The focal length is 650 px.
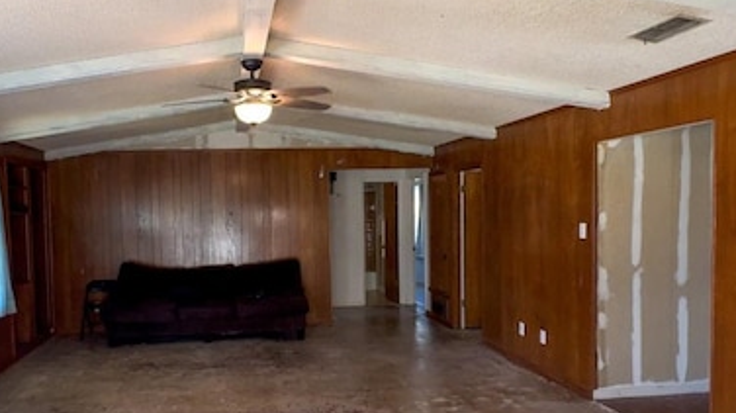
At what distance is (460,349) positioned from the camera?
21.8 ft

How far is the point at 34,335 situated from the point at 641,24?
21.2 ft

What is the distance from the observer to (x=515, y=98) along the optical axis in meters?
4.90

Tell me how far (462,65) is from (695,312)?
260 centimetres

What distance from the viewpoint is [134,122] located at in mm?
5971

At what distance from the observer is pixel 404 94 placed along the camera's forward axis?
5360 millimetres

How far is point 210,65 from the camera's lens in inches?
185

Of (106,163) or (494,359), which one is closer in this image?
(494,359)

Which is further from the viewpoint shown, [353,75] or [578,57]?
[353,75]

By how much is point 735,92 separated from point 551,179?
1.96m

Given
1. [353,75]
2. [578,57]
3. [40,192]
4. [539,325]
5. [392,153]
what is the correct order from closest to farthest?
[578,57], [353,75], [539,325], [40,192], [392,153]

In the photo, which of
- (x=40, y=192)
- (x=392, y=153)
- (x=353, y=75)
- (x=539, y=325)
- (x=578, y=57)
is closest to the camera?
(x=578, y=57)

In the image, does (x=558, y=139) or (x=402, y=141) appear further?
(x=402, y=141)

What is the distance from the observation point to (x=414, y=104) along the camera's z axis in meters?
5.74

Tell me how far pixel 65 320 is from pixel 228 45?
16.6ft

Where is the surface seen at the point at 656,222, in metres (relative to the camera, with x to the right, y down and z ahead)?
(2.08, 0.13, 5.03)

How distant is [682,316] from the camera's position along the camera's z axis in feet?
16.7

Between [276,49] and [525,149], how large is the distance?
2.70 meters

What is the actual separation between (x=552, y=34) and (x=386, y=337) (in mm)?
4415

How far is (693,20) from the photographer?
10.5ft

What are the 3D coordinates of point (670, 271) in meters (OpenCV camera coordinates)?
(2.20, 0.49, 5.06)

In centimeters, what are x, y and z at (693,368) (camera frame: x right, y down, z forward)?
(241, 123, 513)

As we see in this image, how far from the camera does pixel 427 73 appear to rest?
436 centimetres
